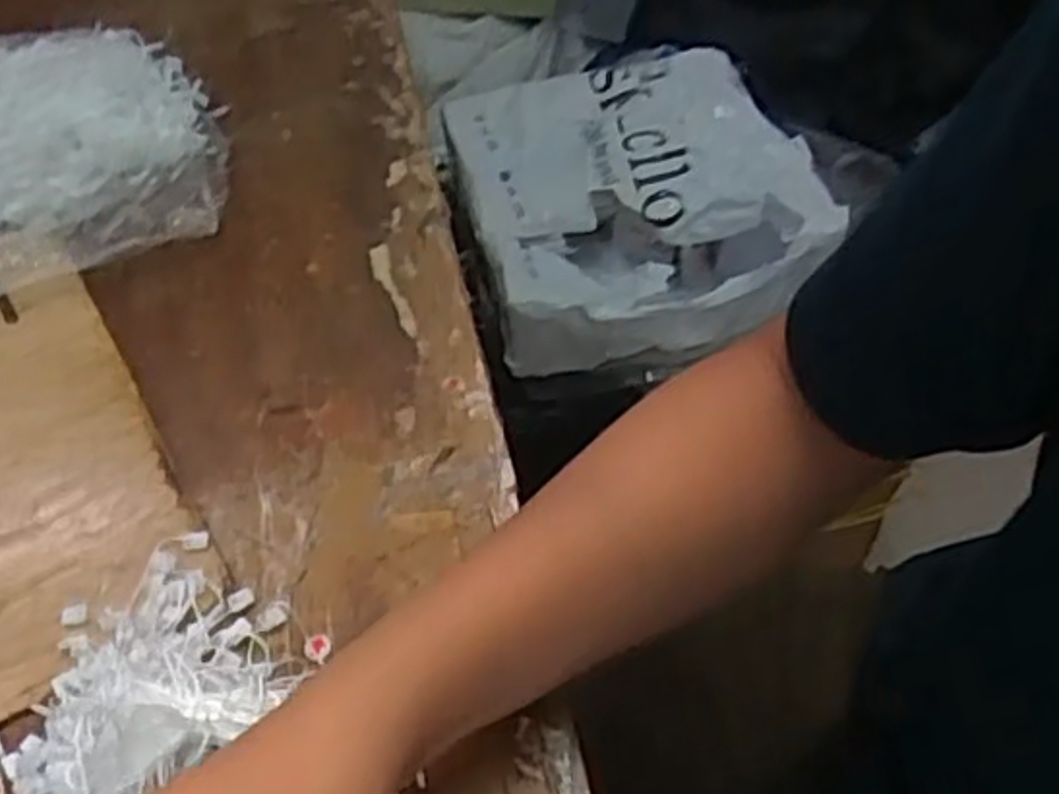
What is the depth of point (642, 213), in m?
0.885
